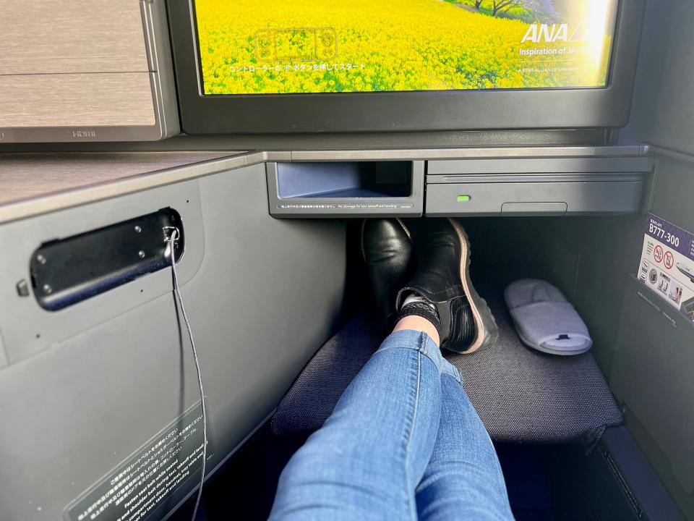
Query: Is the gray plastic panel seen at [533, 195] at a shallower depth than the gray slipper? Yes or no?
Result: Yes
Query: how much deeper in the frame is the shoe sole seen at [476, 299] than point [309, 91]
[inches]
Result: About 6.5 inches
Query: Need the closer of the gray fabric footrest and point [677, 196] to the camera.
Result: Point [677, 196]
Query: closest to cam between the black leather shoe seen at [450, 285] and point [105, 386]?
Result: Point [105, 386]
Query: Camera-to-point [516, 18] range, in inches?
Result: About 26.5 inches
